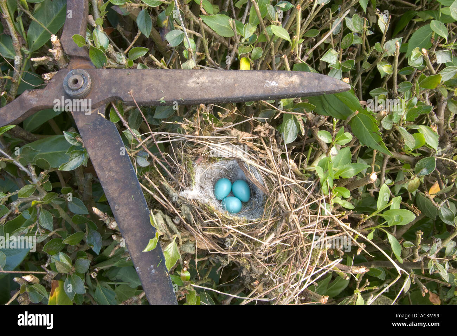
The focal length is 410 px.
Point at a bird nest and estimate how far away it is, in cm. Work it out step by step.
Pixel: (260, 219)
Edge pixels: (155, 133), (324, 299)
Size in pixels = √((324 - 155)² + (299 - 133)²) = 237 px
Physical size ≈ 21.3 cm
Distance from the camera = focal length · physical size / size in pixels = 410 · 21.3 / 237 = 36.8 cm
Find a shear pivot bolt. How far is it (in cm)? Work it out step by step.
Pixel: (77, 83)
Edge pixels: (73, 97), (81, 69)
Size in pixels = √((81 - 73)² + (97 - 69)²) = 29 px
Physical size ≈ 2.3 cm
Distance from the camera = focal length · physical size / size in pixels = 410 · 2.3 / 29 = 32.5 cm
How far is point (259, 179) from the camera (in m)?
0.404
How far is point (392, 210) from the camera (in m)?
0.348
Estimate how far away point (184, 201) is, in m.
0.364
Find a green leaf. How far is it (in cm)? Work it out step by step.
Pixel: (46, 151)
Edge pixels: (20, 154), (69, 147)
Size in pixels = √((69 - 20)² + (154 - 147)²) = 49 px
Physical size ≈ 4.5 cm
Distance from the camera = focal length · physical size / size in pixels = 410 · 4.5 / 49 = 37.7 cm
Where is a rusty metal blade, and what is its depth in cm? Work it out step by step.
Pixel: (207, 85)
Edge pixels: (94, 85), (349, 85)
Size in pixels = 349 - 94 = 255 px
Physical size ≈ 19.9 cm
Distance from the camera = focal length · physical size / size in pixels = 410 · 19.9 / 255 = 32.0 cm
